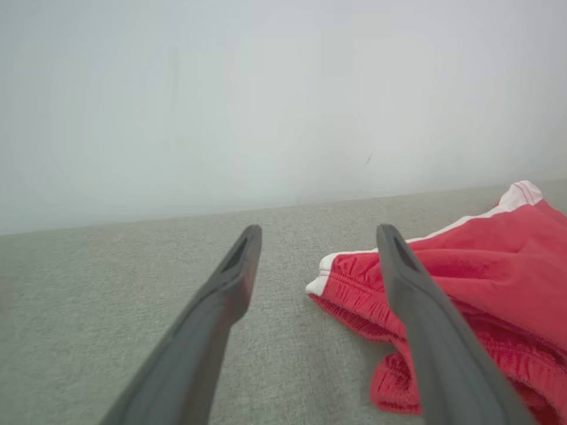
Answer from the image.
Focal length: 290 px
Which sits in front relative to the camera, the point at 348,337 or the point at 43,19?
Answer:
point at 348,337
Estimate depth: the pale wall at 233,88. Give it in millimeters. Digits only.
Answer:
389
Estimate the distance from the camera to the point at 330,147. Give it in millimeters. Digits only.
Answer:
445
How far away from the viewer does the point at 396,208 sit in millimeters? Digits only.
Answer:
341
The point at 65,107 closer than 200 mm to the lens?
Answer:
no
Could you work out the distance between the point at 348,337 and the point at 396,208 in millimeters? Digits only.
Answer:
210
